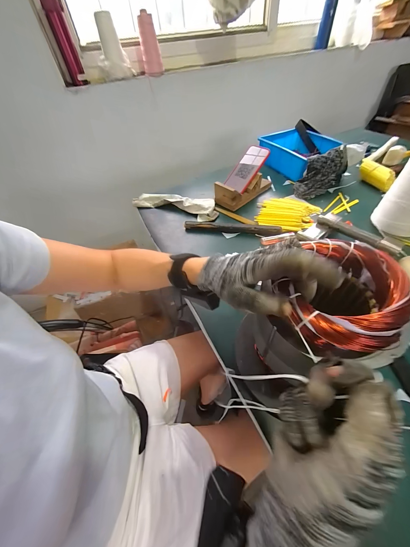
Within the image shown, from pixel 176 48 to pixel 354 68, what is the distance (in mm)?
1119

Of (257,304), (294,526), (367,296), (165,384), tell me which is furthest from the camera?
(165,384)

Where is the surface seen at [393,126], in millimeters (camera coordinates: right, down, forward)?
(1205, -940, 1314)

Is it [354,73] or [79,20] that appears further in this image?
[354,73]

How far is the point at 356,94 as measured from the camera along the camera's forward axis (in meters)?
1.360

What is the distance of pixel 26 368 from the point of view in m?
0.201

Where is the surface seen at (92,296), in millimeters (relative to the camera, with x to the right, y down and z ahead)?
(-561, 114, 1025)

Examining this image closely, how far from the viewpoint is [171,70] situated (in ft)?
2.824

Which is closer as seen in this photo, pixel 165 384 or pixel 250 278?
pixel 250 278

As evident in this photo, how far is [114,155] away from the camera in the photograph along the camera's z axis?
0.894 meters

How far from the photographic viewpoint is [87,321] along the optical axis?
60.3 cm

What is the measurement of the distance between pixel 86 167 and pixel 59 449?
96.7 centimetres

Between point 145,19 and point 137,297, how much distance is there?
954mm

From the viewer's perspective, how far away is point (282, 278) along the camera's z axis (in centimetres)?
22.2

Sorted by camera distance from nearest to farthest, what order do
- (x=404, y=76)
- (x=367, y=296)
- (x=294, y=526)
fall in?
(x=294, y=526) → (x=367, y=296) → (x=404, y=76)

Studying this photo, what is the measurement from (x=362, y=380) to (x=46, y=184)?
1170mm

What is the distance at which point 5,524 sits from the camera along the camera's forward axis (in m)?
0.150

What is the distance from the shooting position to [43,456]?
18.9 centimetres

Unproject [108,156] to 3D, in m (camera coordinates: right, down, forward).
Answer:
(-0.412, -0.504, 0.884)

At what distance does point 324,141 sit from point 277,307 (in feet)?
2.707

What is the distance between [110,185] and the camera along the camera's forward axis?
3.136 feet

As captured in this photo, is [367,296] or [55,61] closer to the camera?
[367,296]

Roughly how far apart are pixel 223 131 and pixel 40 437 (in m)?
1.365
